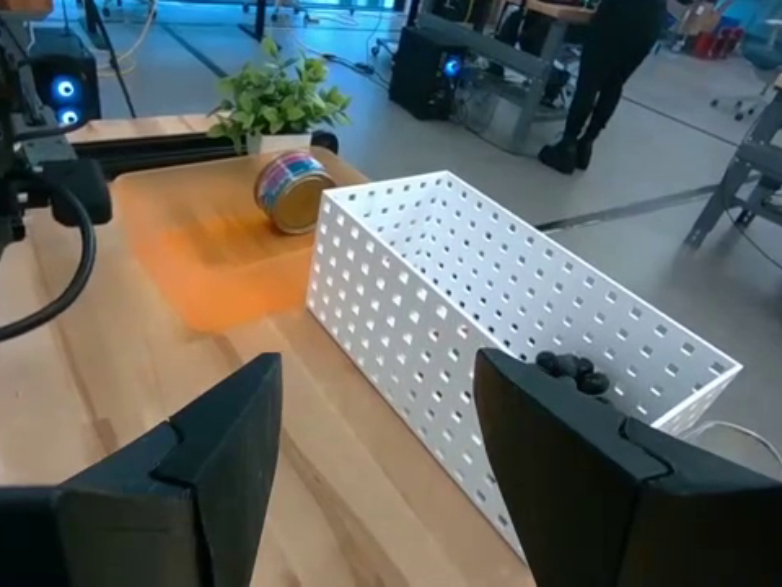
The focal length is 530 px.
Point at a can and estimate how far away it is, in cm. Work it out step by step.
Location: (294, 180)
Edges: (271, 216), (321, 165)
Span in the image = sqrt((321 - 271)^2 + (216 - 165)^2) = 71 px
Physical span ≈ 7.6 cm
Distance = focal length * physical span / span in the image = 530 * 7.6 / 71 = 56.7 cm
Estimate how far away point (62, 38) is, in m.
2.088
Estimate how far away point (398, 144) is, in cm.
310.3
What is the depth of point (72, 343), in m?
0.420
